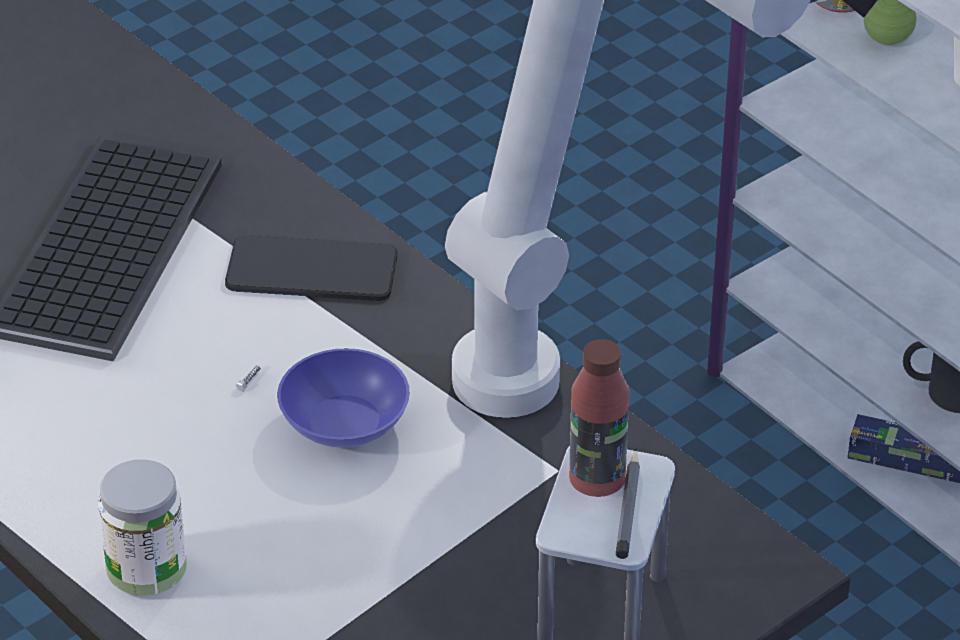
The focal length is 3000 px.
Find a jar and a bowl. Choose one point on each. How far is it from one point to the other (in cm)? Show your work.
Jar: pixel (142, 527), depth ≈ 251.5 cm
Bowl: pixel (343, 396), depth ≈ 275.5 cm
Gap in the image plane ≈ 18.9 cm
Depth gap = 275.5 − 251.5 = 24.0 cm
Straight-line distance = √(gap in the image plane² + depth gap²) = √(18.9² + 24.0²) = 30.5 cm
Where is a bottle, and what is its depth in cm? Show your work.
Pixel: (599, 422)
Opposite edges: (571, 417), (627, 418)
Span in the image = √((627 − 571)² + (418 − 417)²) = 56 px
Real span ≈ 4.5 cm
Depth = focal length × real span ÷ span in the image = 3000 × 4.5 ÷ 56 = 241.1 cm
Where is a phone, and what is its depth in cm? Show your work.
Pixel: (311, 268)
Opposite edges: (229, 262), (393, 273)
Span in the image = √((393 − 229)² + (273 − 262)²) = 164 px
Real span ≈ 15.9 cm
Depth = focal length × real span ÷ span in the image = 3000 × 15.9 ÷ 164 = 290.9 cm
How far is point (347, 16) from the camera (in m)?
4.630
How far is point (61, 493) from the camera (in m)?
2.668
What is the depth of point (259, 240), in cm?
291.3
